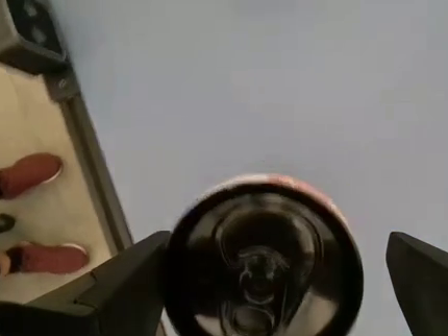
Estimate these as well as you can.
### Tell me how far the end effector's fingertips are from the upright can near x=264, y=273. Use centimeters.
roughly 2 cm

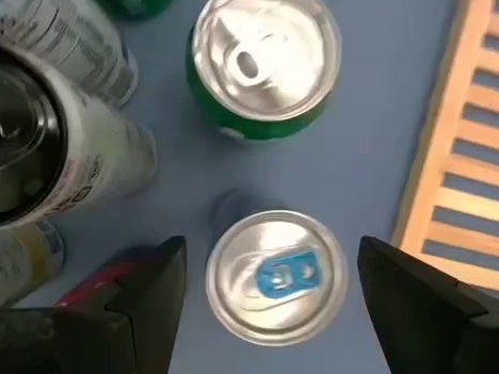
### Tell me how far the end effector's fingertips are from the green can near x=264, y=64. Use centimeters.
roughly 7 cm

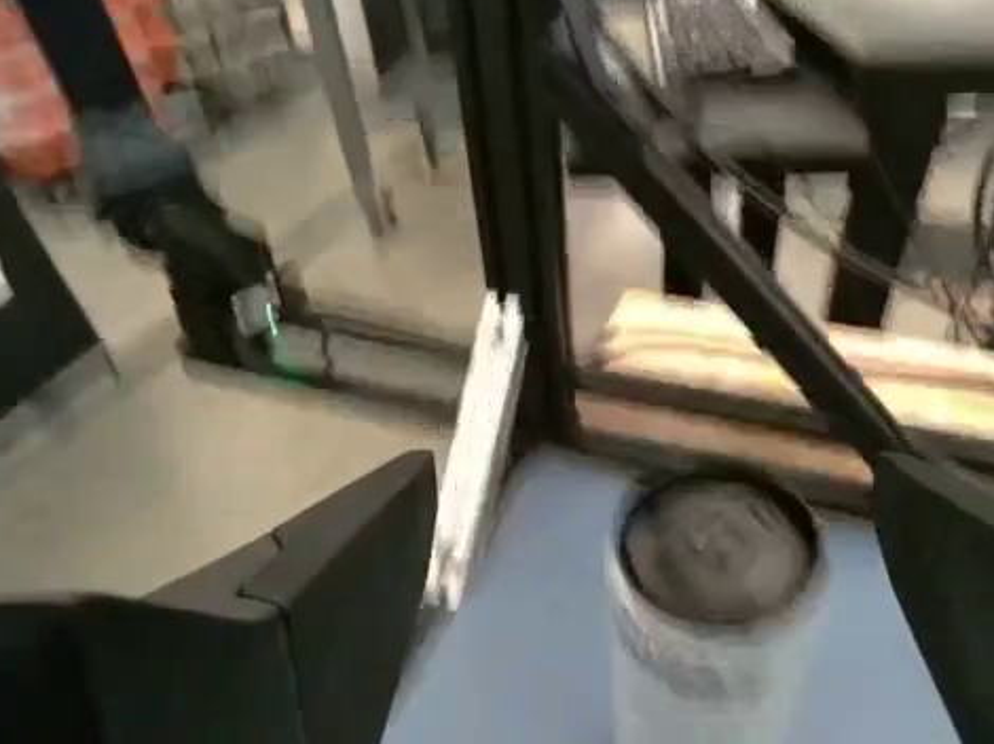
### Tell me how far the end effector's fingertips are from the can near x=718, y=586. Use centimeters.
roughly 7 cm

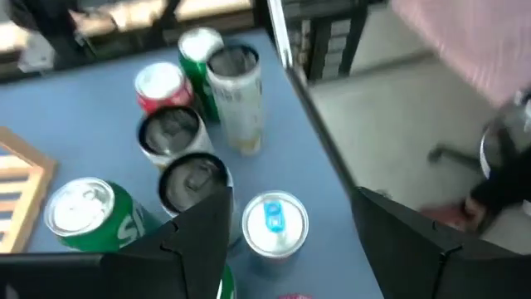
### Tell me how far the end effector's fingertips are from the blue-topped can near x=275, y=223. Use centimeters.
roughly 11 cm

